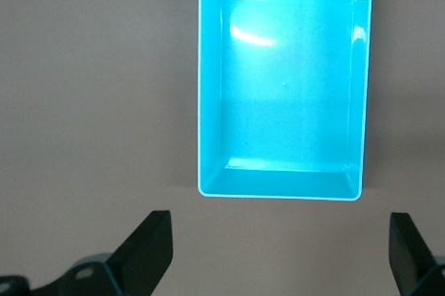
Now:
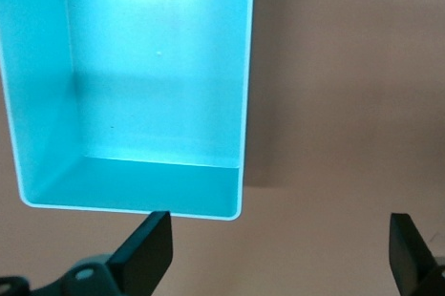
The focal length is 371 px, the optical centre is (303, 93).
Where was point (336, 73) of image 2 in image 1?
[416, 91]
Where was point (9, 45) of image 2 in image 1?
[201, 76]
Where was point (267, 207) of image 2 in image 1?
[366, 206]
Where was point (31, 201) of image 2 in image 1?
[205, 192]
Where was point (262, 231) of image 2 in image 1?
[361, 229]
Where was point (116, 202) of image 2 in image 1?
[263, 194]
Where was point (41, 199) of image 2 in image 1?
[210, 190]
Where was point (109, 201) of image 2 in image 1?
[258, 193]
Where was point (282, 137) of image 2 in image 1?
[376, 144]
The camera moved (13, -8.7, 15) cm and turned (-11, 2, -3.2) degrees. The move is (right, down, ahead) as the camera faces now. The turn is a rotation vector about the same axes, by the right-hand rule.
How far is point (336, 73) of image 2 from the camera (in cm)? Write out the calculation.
In image 1: (416, 91)
Lens distortion: small
Without the rotation = (416, 91) rotated by (11, -2, 3.2) degrees = (406, 25)
Parallax in x = 406 - 336 = 70 px
Pixels from centre = 406 - 303 = 103 px
Depth = (focal length × move right - pixels from centre × move ahead) / parallax = (371 × 13 - 103 × 15) / 70 = (4823 - 1545) / 70 = 3278 / 70 = 46.8 cm
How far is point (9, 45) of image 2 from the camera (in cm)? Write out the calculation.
In image 1: (201, 76)
Lens distortion: too large to triangulate
Depth by eye ≈ 36.3 cm
